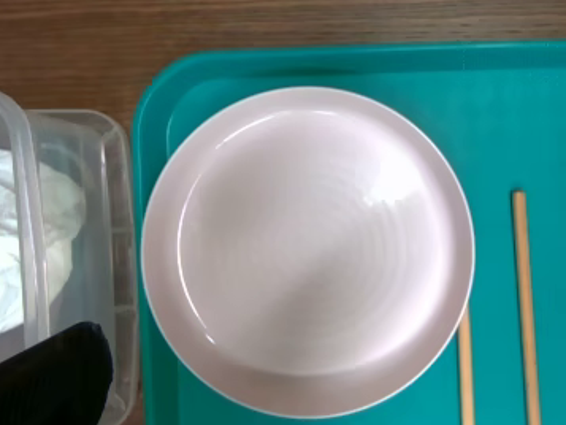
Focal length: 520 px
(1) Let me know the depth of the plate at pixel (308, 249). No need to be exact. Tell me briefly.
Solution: I'd estimate 30 centimeters.
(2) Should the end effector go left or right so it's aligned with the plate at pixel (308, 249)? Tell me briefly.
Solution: I'm going with left.
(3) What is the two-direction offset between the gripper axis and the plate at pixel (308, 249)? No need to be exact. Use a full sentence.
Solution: The gripper should go 3 centimeters to the left and 10 centimeters down.
